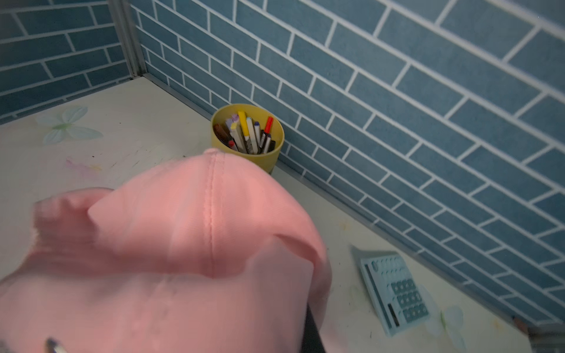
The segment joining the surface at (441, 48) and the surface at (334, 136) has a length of 20 centimetres.
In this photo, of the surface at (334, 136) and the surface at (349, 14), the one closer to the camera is the surface at (349, 14).
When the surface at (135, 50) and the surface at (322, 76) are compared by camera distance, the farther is the surface at (135, 50).
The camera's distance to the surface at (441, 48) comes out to 27 centimetres.
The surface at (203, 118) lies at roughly 53 centimetres from the camera.
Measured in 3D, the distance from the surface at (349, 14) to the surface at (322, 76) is 9 centimetres.
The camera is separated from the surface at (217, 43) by 43 centimetres.
